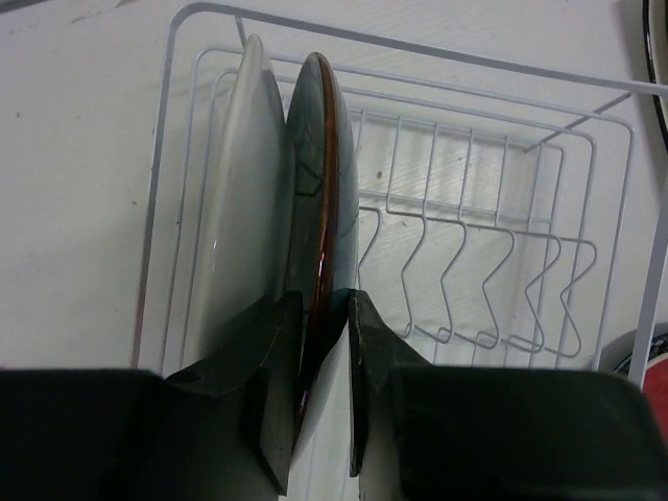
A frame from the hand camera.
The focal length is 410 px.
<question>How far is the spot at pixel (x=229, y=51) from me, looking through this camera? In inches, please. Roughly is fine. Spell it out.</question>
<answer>Twelve inches</answer>
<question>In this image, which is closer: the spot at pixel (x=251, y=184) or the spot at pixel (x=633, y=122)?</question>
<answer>The spot at pixel (x=251, y=184)</answer>
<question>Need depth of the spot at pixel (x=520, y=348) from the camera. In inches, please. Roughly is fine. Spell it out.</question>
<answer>Fourteen inches</answer>
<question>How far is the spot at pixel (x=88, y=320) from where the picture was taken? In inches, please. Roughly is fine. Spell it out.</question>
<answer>Thirteen inches</answer>
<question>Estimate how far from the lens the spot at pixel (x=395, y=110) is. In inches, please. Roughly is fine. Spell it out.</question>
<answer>Thirteen inches</answer>
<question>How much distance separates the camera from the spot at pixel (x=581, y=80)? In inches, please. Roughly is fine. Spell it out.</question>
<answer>Nine inches</answer>
